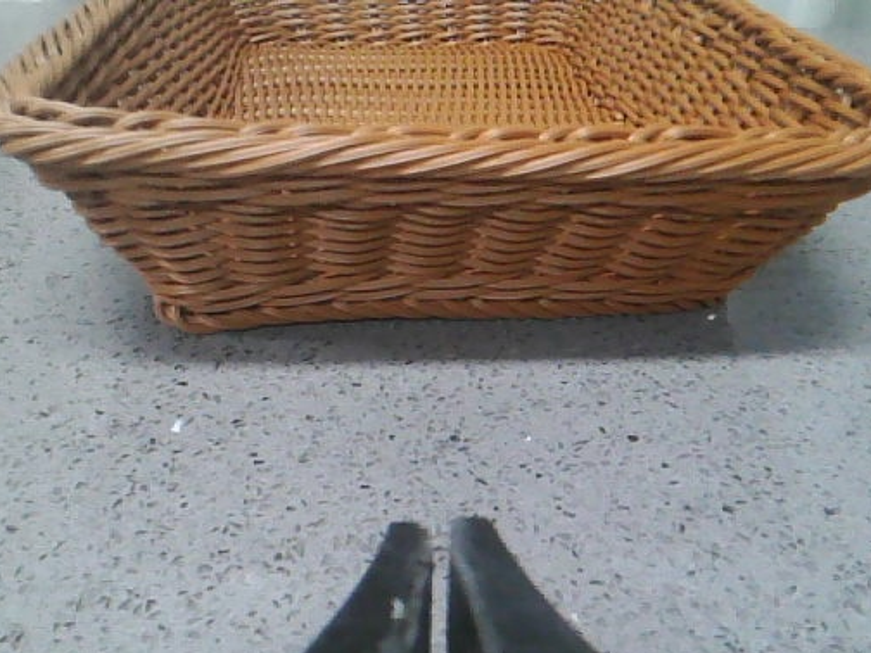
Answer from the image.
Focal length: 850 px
Input: Tell me the sideways distance I'd have to cover to line up with the brown wicker basket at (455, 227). Answer in metres. Use a full sentence.
Output: The lateral move that lines the hand up with the brown wicker basket is 0.006 metres to the right.
Input: you need to point at the brown wicker basket - up or down in your camera picture? Use a full sentence.
Output: To be aimed dead at the brown wicker basket, I should move in my camera view up.
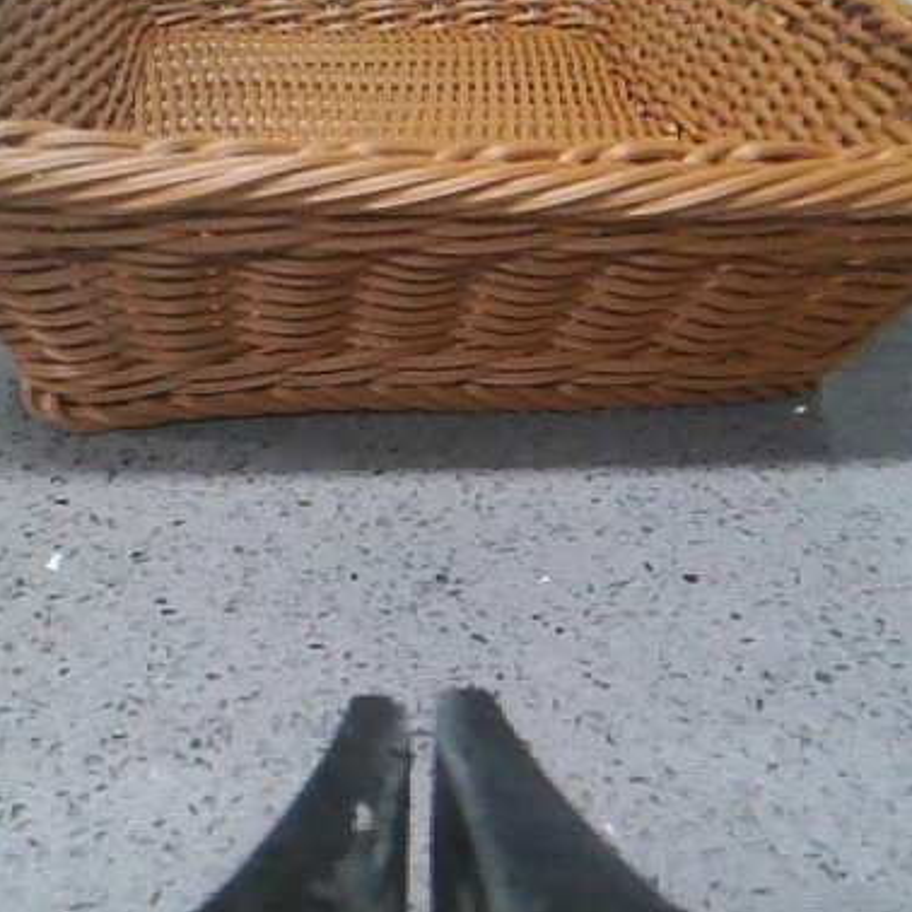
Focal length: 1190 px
Input: Tell me the sideways distance I'd have to cover to line up with the brown wicker basket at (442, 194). Answer in metres. Use a full sentence.
Output: The lateral move that lines the hand up with the brown wicker basket is 0.006 metres to the right.
Input: you need to point at the brown wicker basket - up or down in your camera picture? Use a full sentence.
Output: To be aimed dead at the brown wicker basket, I should move in my camera view up.
